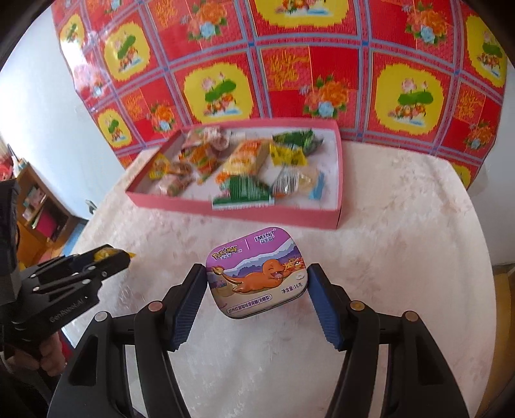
Prompt: How wide is the purple mint tin, for grasping purposes, in m? Digits only.
Response: 0.06

Prompt: I need to know which of the purple mint tin and the green packet located at (242, 190) is farther from the camera.
Response: green packet

